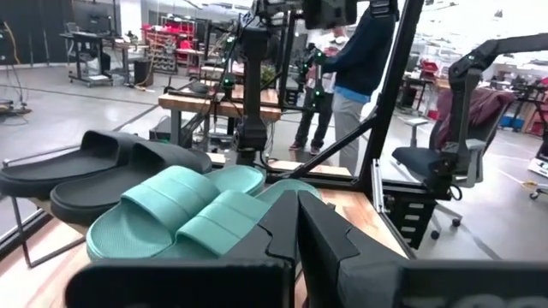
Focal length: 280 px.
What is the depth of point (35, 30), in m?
4.149
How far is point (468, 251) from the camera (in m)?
2.038
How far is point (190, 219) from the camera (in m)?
0.286
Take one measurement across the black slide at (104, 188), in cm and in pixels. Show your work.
Physical size ≈ 18.9 cm
Endpoints: (52, 212), (188, 150)
Size in the image = √((188 − 52)² + (212 − 150)²) = 149 px
